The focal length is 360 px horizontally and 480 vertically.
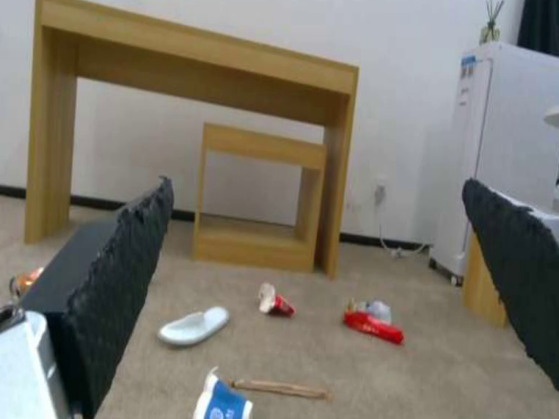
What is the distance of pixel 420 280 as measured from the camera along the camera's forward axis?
1884 millimetres

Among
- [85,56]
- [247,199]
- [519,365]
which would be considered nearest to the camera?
[519,365]

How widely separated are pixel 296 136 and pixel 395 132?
0.668m

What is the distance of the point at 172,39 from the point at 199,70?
29.9cm

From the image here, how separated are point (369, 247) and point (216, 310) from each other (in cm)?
141.6

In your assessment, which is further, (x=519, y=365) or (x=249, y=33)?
(x=249, y=33)

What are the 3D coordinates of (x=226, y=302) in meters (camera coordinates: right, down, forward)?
(-0.193, 0.250, 1.277)

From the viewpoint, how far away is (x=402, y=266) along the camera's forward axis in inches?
80.67

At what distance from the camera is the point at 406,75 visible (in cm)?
225.8

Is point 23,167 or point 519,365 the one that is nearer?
point 519,365

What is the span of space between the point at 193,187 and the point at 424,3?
172.1cm

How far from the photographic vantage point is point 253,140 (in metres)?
1.573

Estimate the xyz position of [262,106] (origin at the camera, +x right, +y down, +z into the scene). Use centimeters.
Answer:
(-9.5, -41.0, 185.8)

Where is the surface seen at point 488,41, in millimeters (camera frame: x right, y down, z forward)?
(1137, -686, 1841)

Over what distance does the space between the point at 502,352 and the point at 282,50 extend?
4.136ft

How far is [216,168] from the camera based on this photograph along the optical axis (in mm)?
2135

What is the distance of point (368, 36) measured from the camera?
2182mm

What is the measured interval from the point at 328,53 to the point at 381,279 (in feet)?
3.553

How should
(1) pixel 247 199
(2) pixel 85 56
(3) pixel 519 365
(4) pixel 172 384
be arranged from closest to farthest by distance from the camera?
(4) pixel 172 384, (3) pixel 519 365, (2) pixel 85 56, (1) pixel 247 199

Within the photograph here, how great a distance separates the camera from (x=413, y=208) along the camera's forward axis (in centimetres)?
239.3

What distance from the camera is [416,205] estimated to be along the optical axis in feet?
7.858

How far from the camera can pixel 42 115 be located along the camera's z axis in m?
1.418
